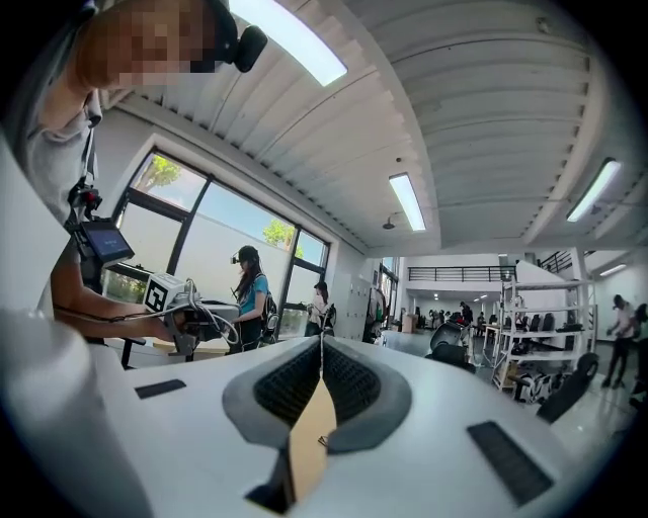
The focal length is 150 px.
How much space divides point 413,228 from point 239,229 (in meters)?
2.59

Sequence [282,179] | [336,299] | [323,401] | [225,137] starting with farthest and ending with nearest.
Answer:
[336,299]
[282,179]
[225,137]
[323,401]

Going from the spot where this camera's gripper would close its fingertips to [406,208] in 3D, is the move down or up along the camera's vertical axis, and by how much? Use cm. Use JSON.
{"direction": "up", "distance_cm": 70.5}

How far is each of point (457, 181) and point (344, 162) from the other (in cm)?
143.9

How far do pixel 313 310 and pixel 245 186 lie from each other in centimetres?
213.7

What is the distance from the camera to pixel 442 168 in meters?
1.33

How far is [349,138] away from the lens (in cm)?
132.0

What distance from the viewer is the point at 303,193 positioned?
2.39m

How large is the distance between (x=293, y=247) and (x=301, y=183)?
43.31 inches

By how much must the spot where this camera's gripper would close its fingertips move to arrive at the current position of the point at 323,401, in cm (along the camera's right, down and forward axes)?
(0.8, 65.5, 50.9)

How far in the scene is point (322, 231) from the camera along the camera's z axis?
290.1cm

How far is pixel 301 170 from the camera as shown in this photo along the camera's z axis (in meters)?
1.90

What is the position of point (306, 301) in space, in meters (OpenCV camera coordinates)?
(-0.333, 0.803, 2.940)

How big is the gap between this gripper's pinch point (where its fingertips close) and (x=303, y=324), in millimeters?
3025

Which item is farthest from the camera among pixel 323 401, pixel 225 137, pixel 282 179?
pixel 282 179

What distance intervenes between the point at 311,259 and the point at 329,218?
89.9cm

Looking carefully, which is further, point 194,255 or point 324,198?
point 324,198

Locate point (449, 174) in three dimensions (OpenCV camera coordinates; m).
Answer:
(1.492, -1.030, 1.374)

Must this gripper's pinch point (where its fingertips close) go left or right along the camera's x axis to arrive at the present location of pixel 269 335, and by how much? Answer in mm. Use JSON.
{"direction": "left", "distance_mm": 466}

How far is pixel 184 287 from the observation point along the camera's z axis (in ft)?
0.85

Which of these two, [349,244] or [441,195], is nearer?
[441,195]

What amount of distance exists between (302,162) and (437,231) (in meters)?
2.43

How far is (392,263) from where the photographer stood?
4.78 meters

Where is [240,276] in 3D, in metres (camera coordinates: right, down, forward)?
(-1.202, 0.227, 2.068)

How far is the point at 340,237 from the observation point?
3.20 meters

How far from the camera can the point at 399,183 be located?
136.5 cm

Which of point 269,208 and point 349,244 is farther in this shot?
point 349,244
